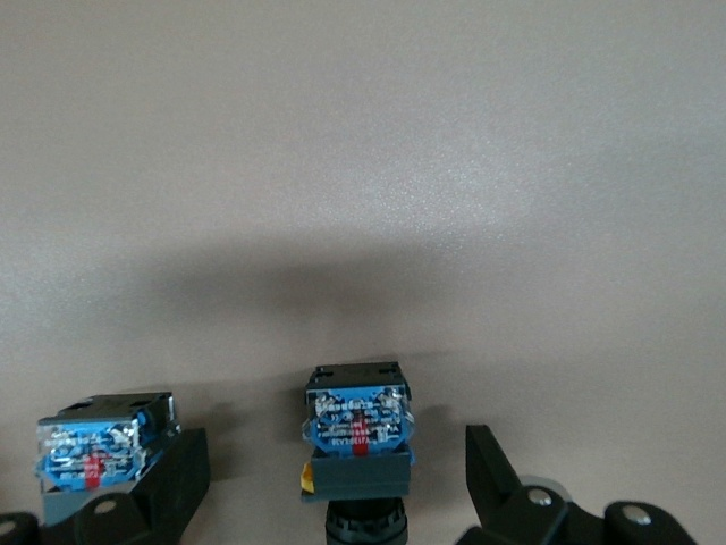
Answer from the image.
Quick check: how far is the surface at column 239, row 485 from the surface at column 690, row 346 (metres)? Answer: Approximately 0.189 m.
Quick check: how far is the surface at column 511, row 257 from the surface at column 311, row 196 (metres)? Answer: Approximately 0.080 m.
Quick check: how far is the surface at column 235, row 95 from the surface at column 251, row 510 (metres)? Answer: Approximately 0.165 m.
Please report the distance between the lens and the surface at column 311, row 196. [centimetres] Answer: Approximately 16.8 cm.
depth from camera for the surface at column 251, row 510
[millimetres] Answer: I'd say 179 mm.
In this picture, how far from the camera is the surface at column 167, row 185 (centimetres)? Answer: 16.8 cm.
